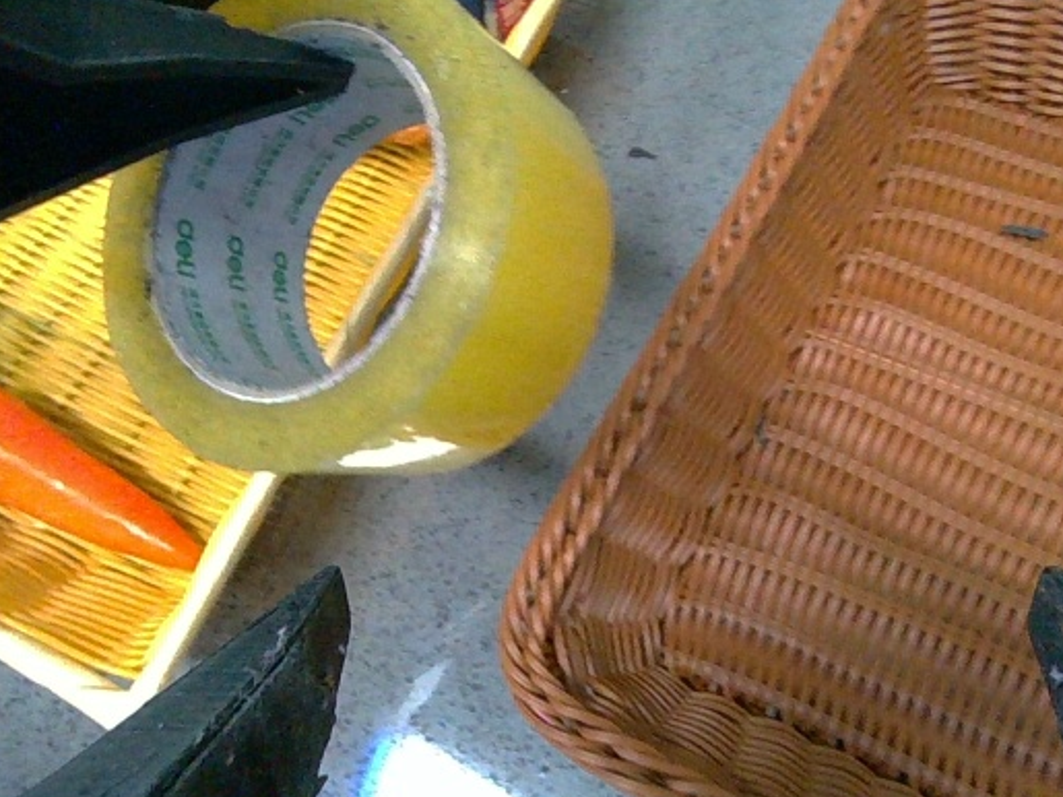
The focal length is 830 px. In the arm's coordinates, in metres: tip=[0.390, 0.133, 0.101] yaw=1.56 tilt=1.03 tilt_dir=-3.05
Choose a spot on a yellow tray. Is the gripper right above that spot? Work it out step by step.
Yellow tray: at (93, 622)
Where the gripper would land: (712, 738)
Error right in the image ≈ -0.210 m
Error up in the image ≈ 0.037 m
Image right, in the arm's axes = (cos(yaw), sin(yaw)) = (cos(1.56), sin(1.56)) = (0.011, 1.000)
Image up, in the arm's axes = (-sin(yaw), cos(yaw)) = (-1.000, 0.011)
Move = error right · image right + error up · image up = -0.210 · (0.011, 1.000) + 0.037 · (-1.000, 0.011) = (-0.039, -0.210) m
Target = tip + move = (0.390, 0.133) + (-0.039, -0.210) = (0.351, -0.077) m
Length of the move = √((-0.039)² + (-0.210)²) = 0.214 m
Lined up (within 0.02 m)? 0.214 ≥ 0.02, so no
